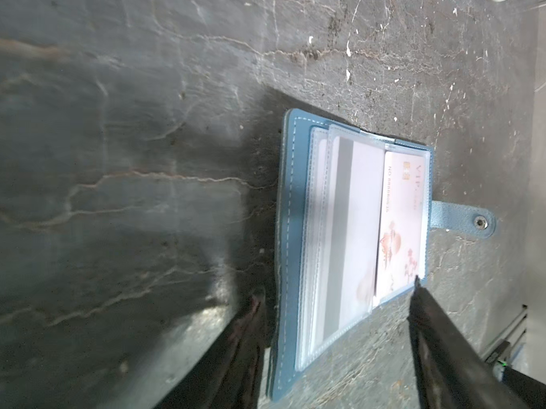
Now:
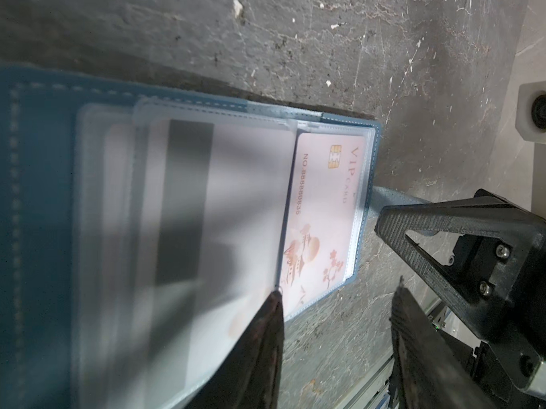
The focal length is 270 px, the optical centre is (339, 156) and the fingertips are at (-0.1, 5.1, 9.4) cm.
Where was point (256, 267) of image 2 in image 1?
[367, 248]
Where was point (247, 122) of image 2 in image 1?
[364, 141]
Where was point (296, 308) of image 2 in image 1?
[388, 293]
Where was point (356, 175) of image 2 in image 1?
[421, 188]
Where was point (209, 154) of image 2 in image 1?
[351, 160]
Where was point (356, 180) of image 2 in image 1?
[421, 192]
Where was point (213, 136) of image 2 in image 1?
[353, 148]
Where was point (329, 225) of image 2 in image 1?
[406, 226]
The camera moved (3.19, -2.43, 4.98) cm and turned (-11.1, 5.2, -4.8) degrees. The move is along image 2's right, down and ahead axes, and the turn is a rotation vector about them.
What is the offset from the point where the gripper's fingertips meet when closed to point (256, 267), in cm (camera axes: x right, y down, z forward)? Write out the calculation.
In image 1: (367, 248)
Lens distortion: small
With the camera's turn undone = (367, 248) rotated by (11.1, -5.2, 4.8) degrees = (336, 193)
Disparity in x = 336 - 256 = 80 px
Pixels from centre = 336 - 339 = -3 px
Depth = (focal length * move right - pixels from centre * move ahead) / disparity = (270 * 3.19 - (-3) * 4.98) / 80 = (861.3 - (-14.94)) / 80 = 876.24 / 80 = 11.0 cm
Right of the camera ~ -3.4 cm
Down from the camera ~ 4.2 cm
From the fingertips = (right, down, depth) - fingertips = (-3.4, 4.2, 11.0) - (-0.1, 5.1, 9.4) = (-3.3, -0.9, 1.6) cm
Would the fingertips close on that exact spot? no
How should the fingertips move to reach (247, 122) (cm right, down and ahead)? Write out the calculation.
In image 1: (364, 141)
Lens distortion: small
With the camera's turn undone = (364, 141) rotated by (11.1, -5.2, 4.8) degrees = (343, 89)
Disparity in x = 343 - 247 = 96 px
Pixels from centre = 343 - 339 = 4 px
Depth = (focal length * move right - pixels from centre * move ahead) / disparity = (270 * 3.19 - 4 * 4.98) / 96 = (861.3 - 19.92) / 96 = 841.38 / 96 = 8.8 cm
Right of the camera = (x - centre x) * depth / focal length = (247 - 339) * 8.8 / 270 = -3.0 cm
Down from the camera = (y - centre y) * depth / focal length = (122 - 156) * 8.8 / 270 = -1.1 cm
From the fingertips = (right, down, depth) - fingertips = (-3.0, -1.1, 8.8) - (-0.1, 5.1, 9.4) = (-2.9, -6.2, -0.6) cm
Would the fingertips close on that exact spot? no
